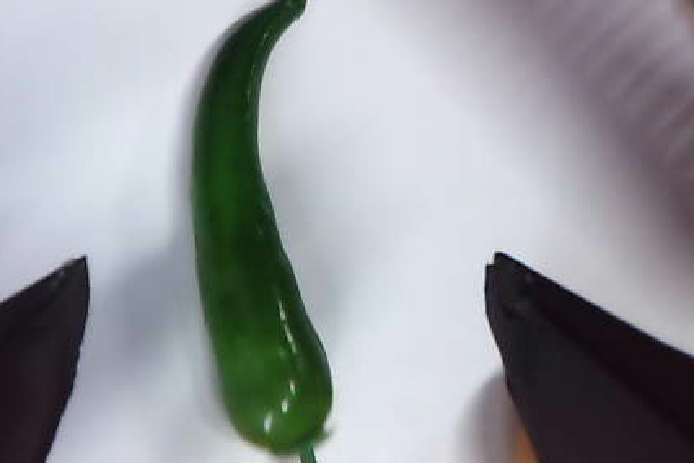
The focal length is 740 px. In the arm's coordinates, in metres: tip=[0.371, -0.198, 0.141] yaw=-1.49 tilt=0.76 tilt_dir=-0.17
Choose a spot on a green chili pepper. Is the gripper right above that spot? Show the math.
Green chili pepper: at (245, 263)
Spot straight below the gripper: (220, 335)
Error right in the picture ≈ 0.006 m
Error up in the picture ≈ 0.021 m
Picture right, in the arm's axes = (cos(yaw), sin(yaw)) = (cos(-1.49), sin(-1.49)) = (0.081, -0.997)
Picture up, in the arm's axes = (-sin(yaw), cos(yaw)) = (0.997, 0.081)
Move = error right * picture right + error up * picture up = 0.006 * (0.081, -0.997) + 0.021 * (0.997, 0.081) = (0.021, -0.004) m
New position = tip + move = (0.371, -0.198) + (0.021, -0.004) = (0.392, -0.202) m
Distance to move = sqrt(0.021^2 + (-0.004)^2) = 0.021 m
Lined up (within 0.02 m)? 0.021 >= 0.02, so no
